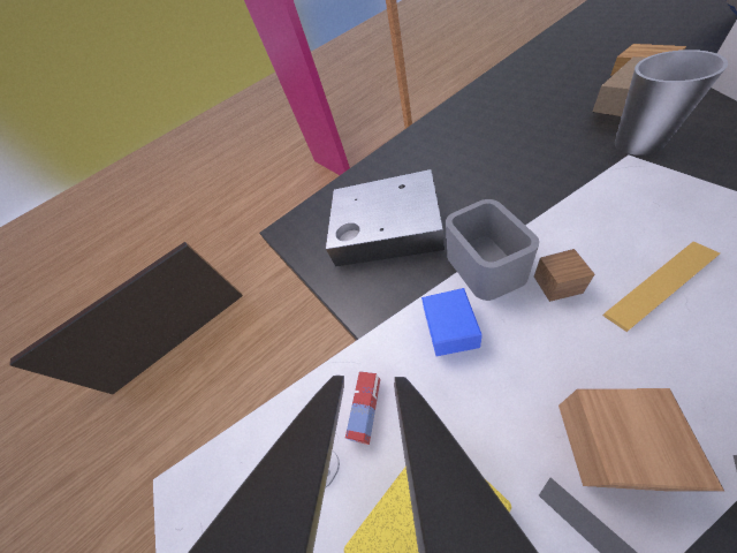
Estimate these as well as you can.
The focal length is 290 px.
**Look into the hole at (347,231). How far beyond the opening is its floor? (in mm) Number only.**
13

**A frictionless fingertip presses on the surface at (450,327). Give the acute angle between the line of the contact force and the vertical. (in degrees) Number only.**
0

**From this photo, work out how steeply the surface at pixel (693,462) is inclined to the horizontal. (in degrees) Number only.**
0

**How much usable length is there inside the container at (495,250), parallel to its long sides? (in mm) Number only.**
67

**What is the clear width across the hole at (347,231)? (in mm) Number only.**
30

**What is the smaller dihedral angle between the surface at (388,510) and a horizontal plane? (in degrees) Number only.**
0

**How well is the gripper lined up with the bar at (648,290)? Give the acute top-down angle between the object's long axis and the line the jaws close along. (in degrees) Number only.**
33

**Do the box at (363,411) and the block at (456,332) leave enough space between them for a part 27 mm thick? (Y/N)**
Y

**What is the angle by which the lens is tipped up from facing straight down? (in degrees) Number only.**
39

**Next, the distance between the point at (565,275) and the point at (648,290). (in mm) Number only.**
74

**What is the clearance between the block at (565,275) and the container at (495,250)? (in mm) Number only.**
5

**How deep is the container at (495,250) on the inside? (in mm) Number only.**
48

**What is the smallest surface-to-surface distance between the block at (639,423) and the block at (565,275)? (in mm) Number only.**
91

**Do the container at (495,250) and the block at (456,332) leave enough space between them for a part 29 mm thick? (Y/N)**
N

